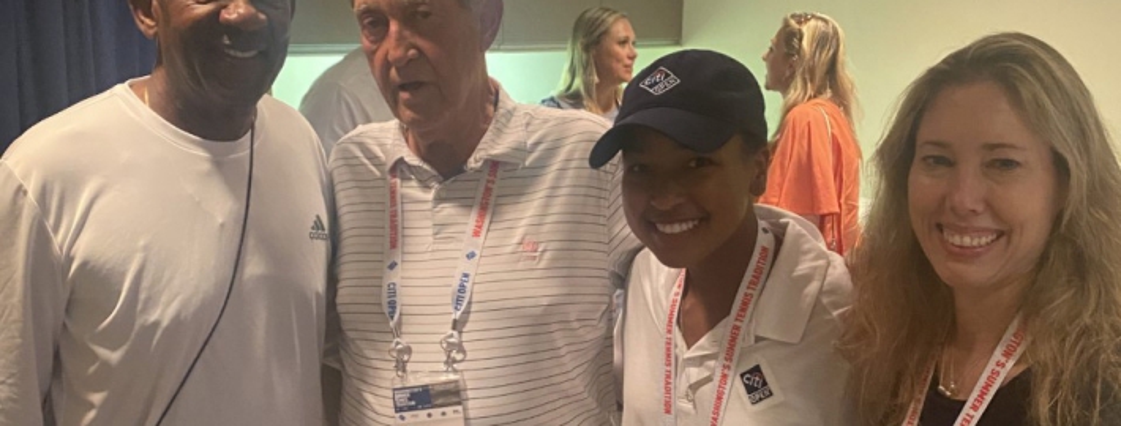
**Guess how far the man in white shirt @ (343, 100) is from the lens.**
That's 2.74 m.

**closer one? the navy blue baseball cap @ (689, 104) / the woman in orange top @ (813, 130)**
the navy blue baseball cap

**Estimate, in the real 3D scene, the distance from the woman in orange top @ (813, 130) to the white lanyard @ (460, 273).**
Around 1.41 m.

